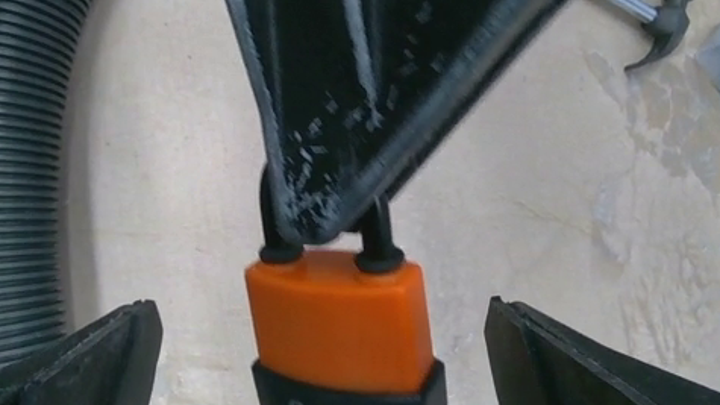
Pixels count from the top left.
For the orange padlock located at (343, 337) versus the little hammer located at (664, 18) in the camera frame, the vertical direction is down.
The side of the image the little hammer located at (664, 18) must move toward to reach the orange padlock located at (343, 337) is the left.
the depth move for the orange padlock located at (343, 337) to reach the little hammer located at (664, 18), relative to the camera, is farther
